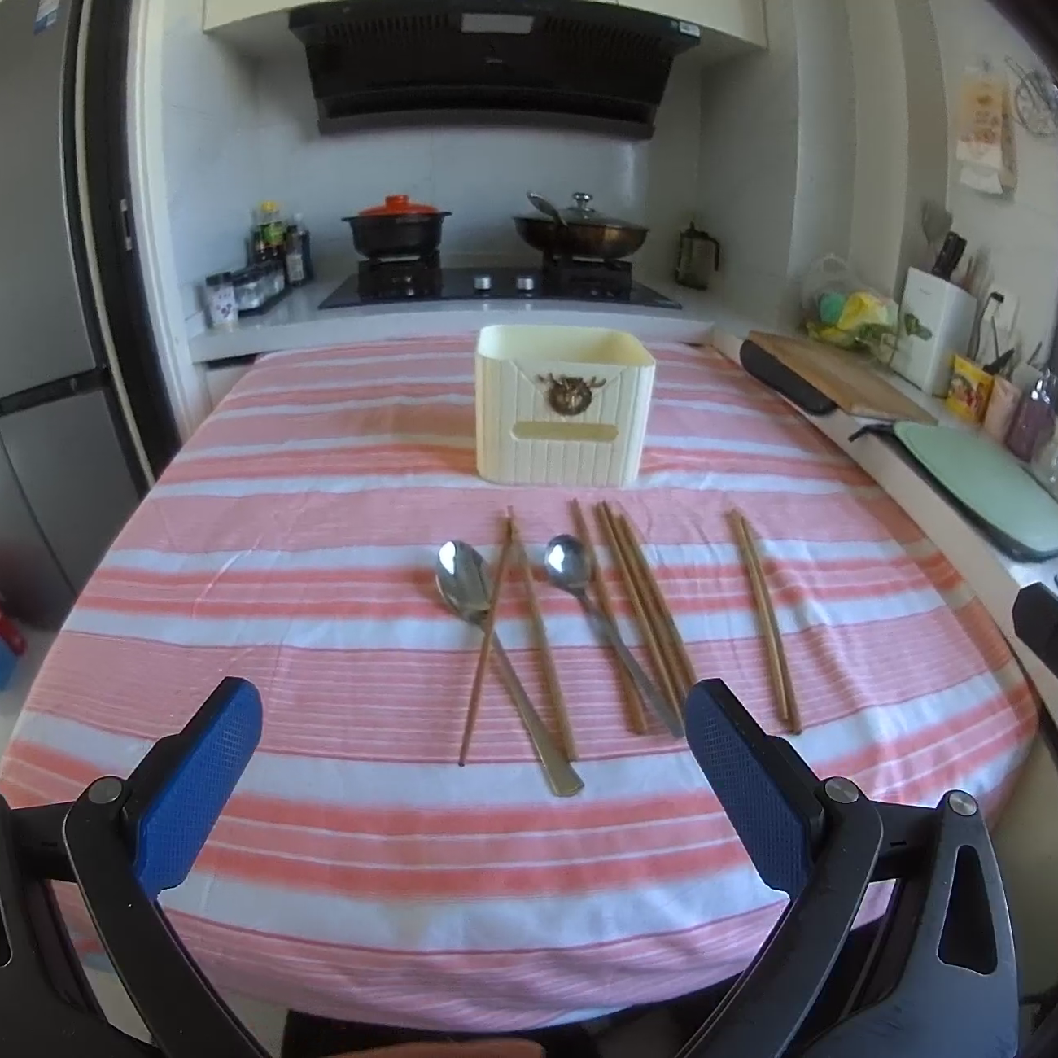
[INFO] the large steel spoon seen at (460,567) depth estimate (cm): 36
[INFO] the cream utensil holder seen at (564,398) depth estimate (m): 0.42
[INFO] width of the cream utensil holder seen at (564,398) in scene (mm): 157
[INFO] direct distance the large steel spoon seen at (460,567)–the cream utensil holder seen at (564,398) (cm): 18
